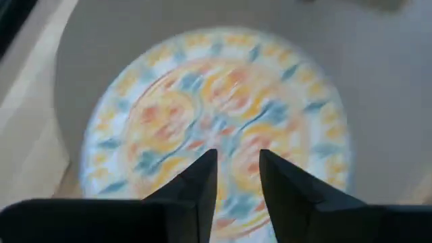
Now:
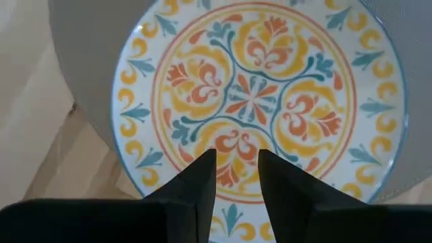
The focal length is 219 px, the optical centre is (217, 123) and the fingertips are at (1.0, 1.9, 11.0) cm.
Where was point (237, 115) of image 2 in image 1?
[198, 151]
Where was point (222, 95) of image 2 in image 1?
[186, 133]
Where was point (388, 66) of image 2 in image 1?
[334, 111]
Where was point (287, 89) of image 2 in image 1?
[243, 130]
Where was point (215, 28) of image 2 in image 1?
[187, 77]
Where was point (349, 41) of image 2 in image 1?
[299, 91]
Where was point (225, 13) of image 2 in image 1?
[197, 65]
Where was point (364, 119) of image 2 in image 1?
[317, 160]
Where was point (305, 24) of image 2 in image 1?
[262, 77]
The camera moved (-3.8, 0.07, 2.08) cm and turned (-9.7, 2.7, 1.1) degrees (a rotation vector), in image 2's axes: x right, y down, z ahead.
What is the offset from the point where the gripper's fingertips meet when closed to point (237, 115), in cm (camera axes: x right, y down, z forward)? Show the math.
In image 1: (198, 151)
Lens distortion: small
With the camera's turn undone = (198, 151) rotated by (9.7, -2.7, -1.1) degrees = (188, 114)
Shift in x = 188 − 237 = -49 px
Pixels from centre = 188 − 217 = -29 px
Depth = (focal length × move right − pixels from centre × move ahead) ÷ shift = (219 × (-3.8) − (-29) × 2.08) ÷ (-49) = (-832.2 − (-60.32)) ÷ (-49) = -771.88 ÷ (-49) = 15.8 cm
Right of the camera = (x − centre x) × depth ÷ focal length = (237 − 217) × 15.8 ÷ 219 = 1.4 cm
Down from the camera = (y − centre y) × depth ÷ focal length = (115 − 123) × 15.8 ÷ 219 = -0.6 cm
Offset = (right, down, depth) − fingertips = (1.4, -0.6, 15.8) − (1.0, 1.9, 11.0) = (0.4, -2.5, 4.8) cm
Between the fingers? no
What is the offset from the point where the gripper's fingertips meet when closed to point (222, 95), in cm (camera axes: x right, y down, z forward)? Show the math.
In image 1: (186, 133)
Lens distortion: small
With the camera's turn undone = (186, 133) rotated by (9.7, -2.7, -1.1) degrees = (175, 96)
Shift in x = 175 − 222 = -47 px
Pixels from centre = 175 − 217 = -42 px
Depth = (focal length × move right − pixels from centre × move ahead) ÷ shift = (219 × (-3.8) − (-42) × 2.08) ÷ (-47) = (-832.2 − (-87.36)) ÷ (-47) = -744.84 ÷ (-47) = 15.8 cm
Right of the camera = (x − centre x) × depth ÷ focal length = (222 − 217) × 15.8 ÷ 219 = 0.4 cm
Down from the camera = (y − centre y) × depth ÷ focal length = (95 − 123) × 15.8 ÷ 219 = -2.0 cm
Offset = (right, down, depth) − fingertips = (0.4, -2.0, 15.8) − (1.0, 1.9, 11.0) = (-0.6, -3.9, 4.8) cm
Between the fingers? no
